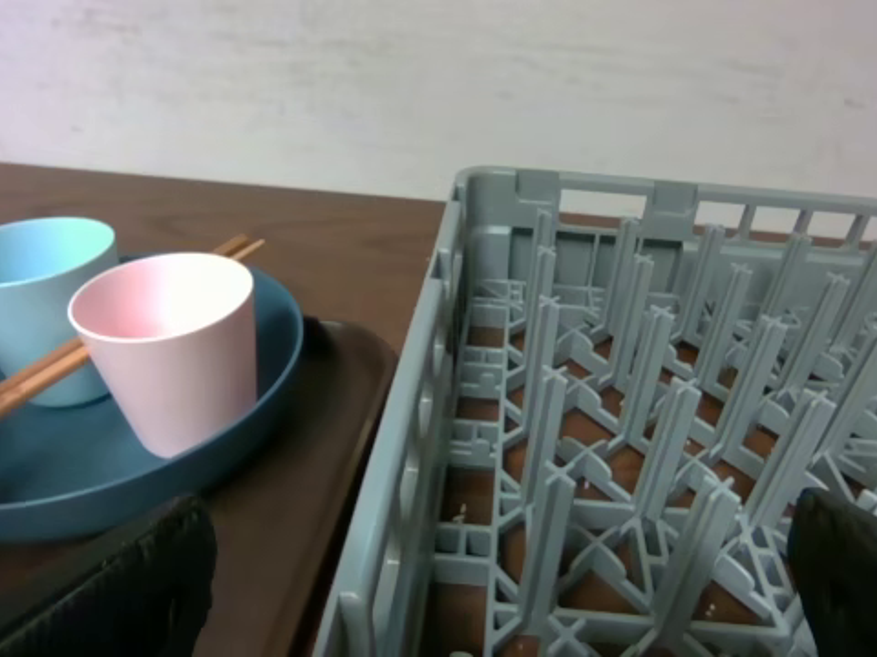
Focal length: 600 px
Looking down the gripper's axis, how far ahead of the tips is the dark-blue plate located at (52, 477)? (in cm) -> Around 15.2 centimeters
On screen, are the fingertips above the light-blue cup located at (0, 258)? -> No
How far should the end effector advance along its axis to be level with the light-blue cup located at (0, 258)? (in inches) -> Around 8.7 inches
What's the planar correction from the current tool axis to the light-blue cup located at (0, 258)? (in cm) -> Left: 25.7 centimeters, down: 2.4 centimeters
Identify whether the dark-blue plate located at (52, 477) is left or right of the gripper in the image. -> Left
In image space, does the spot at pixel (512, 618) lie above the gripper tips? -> No
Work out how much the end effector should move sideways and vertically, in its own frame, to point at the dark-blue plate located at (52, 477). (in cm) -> Left: 20.9 centimeters, down: 11.2 centimeters
